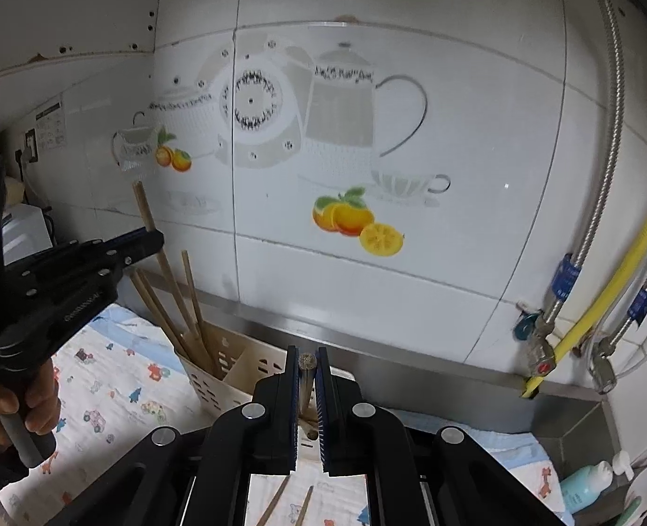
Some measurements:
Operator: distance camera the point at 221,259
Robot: 37.7 cm from the camera.
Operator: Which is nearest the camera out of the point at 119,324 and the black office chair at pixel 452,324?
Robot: This photo doesn't show any black office chair.
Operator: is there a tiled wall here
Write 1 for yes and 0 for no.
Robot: 1
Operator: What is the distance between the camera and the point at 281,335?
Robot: 37.4 cm or so.
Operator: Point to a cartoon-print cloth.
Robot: 116,386
